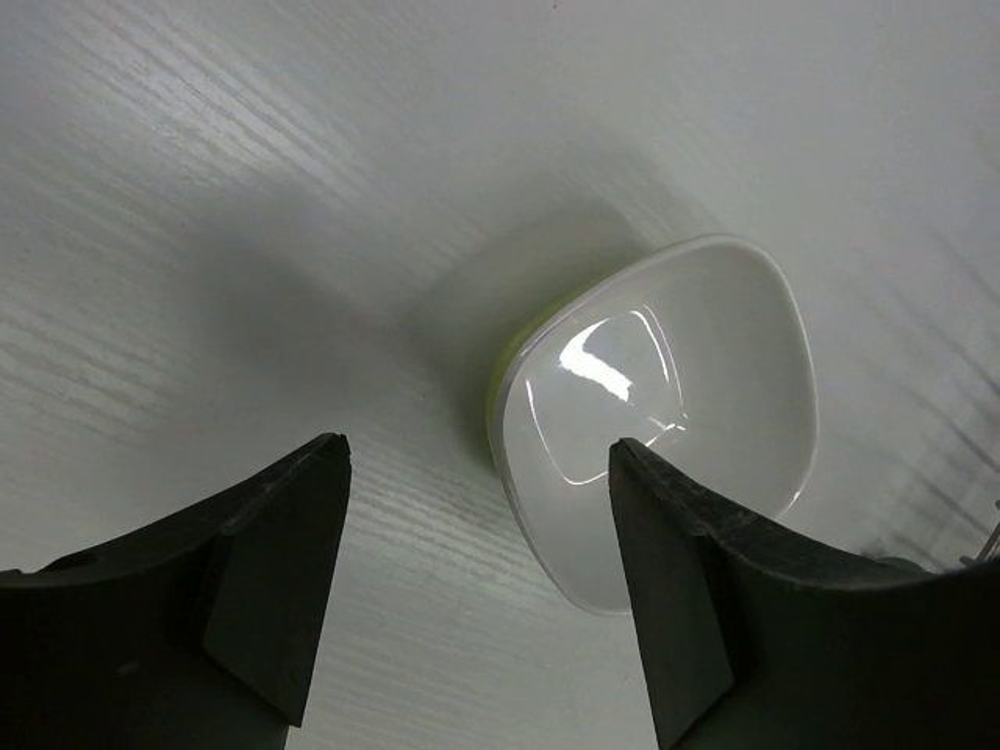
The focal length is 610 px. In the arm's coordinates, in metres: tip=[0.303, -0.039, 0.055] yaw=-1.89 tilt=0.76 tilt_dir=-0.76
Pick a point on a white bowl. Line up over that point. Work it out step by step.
White bowl: pixel (682, 355)
Where the gripper would land: (430, 406)
Gap right in the image ≈ 0.086 m
Gap up in the image ≈ 0.011 m
Image right, in the arm's axes = (cos(yaw), sin(yaw)) = (cos(-1.89), sin(-1.89)) = (-0.314, -0.949)
Image up, in the arm's axes = (-sin(yaw), cos(yaw)) = (0.949, -0.314)
Move = gap right × image right + gap up × image up = 0.086 × (-0.314, -0.949) + 0.011 × (0.949, -0.314) = (-0.017, -0.085) m
New position = tip + move = (0.303, -0.039) + (-0.017, -0.085) = (0.286, -0.124) m
Distance to move = √((-0.017)² + (-0.085)²) = 0.087 m
Lined up already (within 0.02 m)? 0.087 ≥ 0.02, so no
